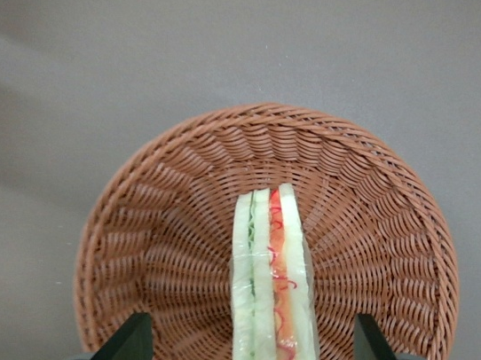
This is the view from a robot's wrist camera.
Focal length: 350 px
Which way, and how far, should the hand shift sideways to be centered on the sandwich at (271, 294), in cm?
0.6 right
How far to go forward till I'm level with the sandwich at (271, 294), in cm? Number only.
4.9
